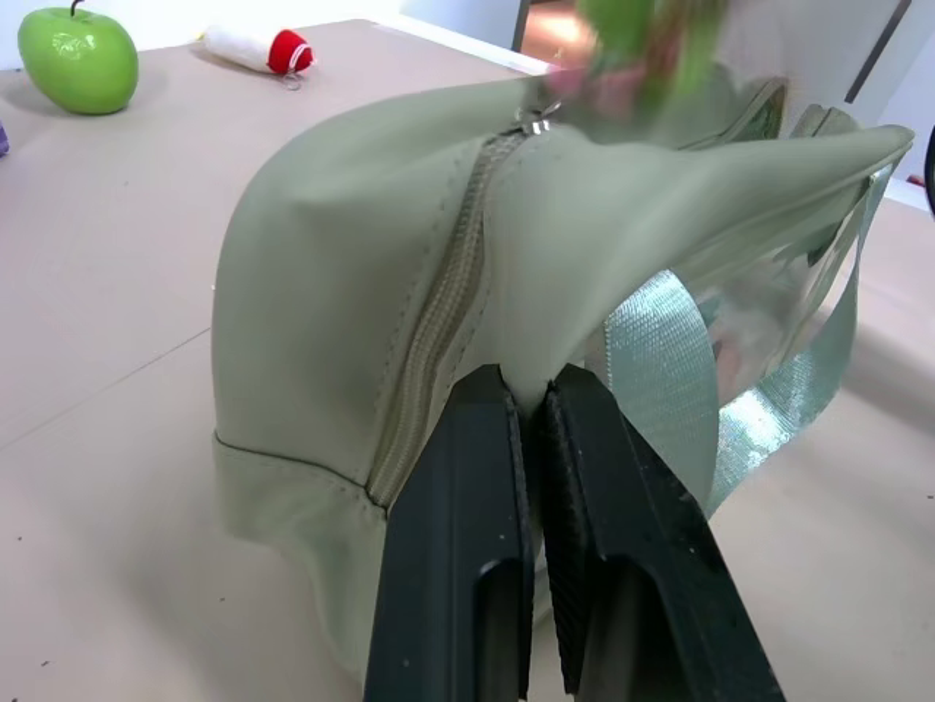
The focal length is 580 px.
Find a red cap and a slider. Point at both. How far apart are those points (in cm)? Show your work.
Red cap: pixel (287, 53), depth ~ 53.7 cm
Slider: pixel (541, 123), depth ~ 11.8 cm
Difference in the image plane ~ 29.7 cm
Depth difference = 53.7 - 11.8 = 41.9 cm
Total distance = sqrt(difference in the image plane**2 + depth difference**2) = sqrt(29.7**2 + 41.9**2) = 51.4 cm
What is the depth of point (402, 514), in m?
0.064
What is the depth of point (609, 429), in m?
0.071
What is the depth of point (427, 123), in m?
0.118
